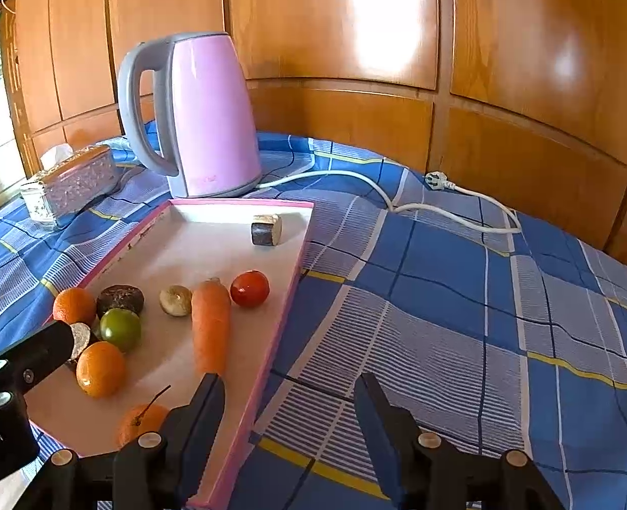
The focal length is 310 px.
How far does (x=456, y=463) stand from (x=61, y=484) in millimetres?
101

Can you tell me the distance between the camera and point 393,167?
48.3cm

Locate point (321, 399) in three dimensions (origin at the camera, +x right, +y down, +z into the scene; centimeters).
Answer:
(0.6, 9.0, 18.0)

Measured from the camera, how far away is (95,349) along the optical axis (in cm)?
16.3

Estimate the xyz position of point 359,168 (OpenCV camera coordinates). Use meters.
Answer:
(0.078, -0.148, 0.513)

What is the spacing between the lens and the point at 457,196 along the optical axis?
1.415 feet

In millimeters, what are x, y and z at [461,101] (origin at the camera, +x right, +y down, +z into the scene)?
(239, -251, 417)

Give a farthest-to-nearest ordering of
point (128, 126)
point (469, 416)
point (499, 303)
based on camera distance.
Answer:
1. point (128, 126)
2. point (499, 303)
3. point (469, 416)

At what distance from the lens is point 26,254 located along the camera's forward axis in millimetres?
332

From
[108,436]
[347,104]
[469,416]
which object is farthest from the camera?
[347,104]

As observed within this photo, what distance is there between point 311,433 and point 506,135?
1.645 feet

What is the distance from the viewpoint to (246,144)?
0.408m

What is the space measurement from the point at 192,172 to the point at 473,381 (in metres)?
0.392

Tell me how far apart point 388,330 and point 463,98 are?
1.331ft

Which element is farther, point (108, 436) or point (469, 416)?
point (469, 416)

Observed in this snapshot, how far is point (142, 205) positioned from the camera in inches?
16.83

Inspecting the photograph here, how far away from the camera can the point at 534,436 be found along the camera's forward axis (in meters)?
0.151

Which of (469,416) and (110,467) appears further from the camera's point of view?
(469,416)

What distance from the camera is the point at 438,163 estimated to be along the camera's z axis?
487mm

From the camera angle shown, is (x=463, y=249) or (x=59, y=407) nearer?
(x=59, y=407)

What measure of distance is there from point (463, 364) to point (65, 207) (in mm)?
588

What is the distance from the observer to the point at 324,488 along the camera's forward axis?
0.132m

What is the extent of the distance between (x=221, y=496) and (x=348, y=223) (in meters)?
0.300
